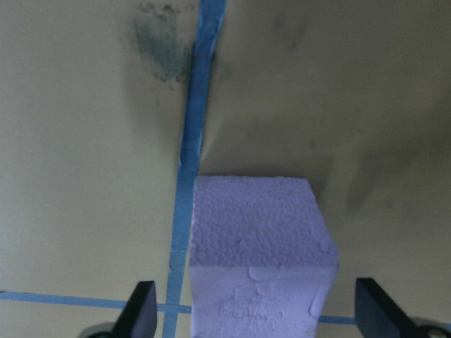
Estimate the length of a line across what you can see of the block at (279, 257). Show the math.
Physical span ≈ 5.6 cm
Endpoints: (190, 257), (337, 257)
Span in pixels = 337 - 190 = 147 px
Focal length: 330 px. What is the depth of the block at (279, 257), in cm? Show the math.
Depth = focal length · physical span / span in pixels = 330 · 5.6 / 147 = 12.6 cm
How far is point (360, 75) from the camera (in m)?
0.141
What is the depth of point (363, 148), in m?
0.162
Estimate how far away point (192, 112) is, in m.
0.148
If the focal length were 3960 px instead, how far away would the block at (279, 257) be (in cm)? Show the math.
Depth = focal length · physical span / span in pixels = 3960 · 5.6 / 147 = 150.9 cm
